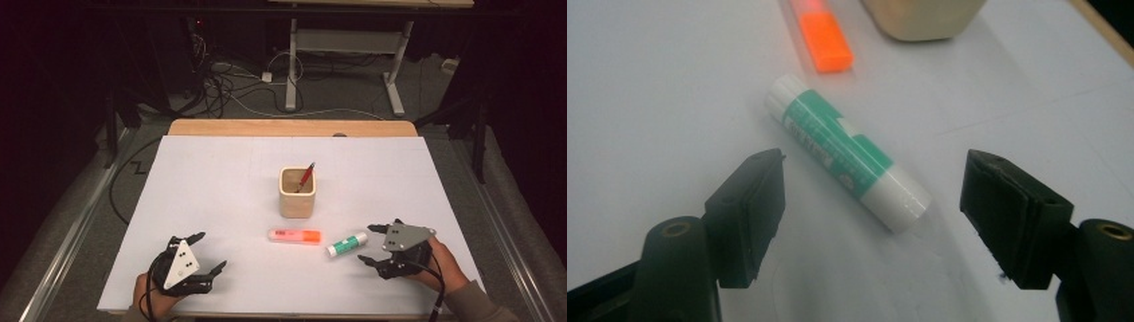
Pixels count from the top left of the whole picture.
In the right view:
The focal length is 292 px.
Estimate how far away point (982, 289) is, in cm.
15.0
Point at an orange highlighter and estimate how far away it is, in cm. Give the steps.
Location: (826, 37)
Edges: (804, 41), (839, 26)
Span in pixels = √((839 − 804)² + (41 − 26)²) = 38 px
Real span ≈ 2.5 cm
Distance from the camera = focal length × real span ÷ span in pixels = 292 × 2.5 ÷ 38 = 19.2 cm
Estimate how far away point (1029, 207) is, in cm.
7.1
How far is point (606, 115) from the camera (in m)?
0.14
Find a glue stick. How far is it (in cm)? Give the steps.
Location: (848, 153)
Edges: (774, 83), (917, 220)
Span in pixels = √((917 − 774)² + (220 − 83)²) = 198 px
Real span ≈ 9.6 cm
Distance from the camera = focal length × real span ÷ span in pixels = 292 × 9.6 ÷ 198 = 14.2 cm
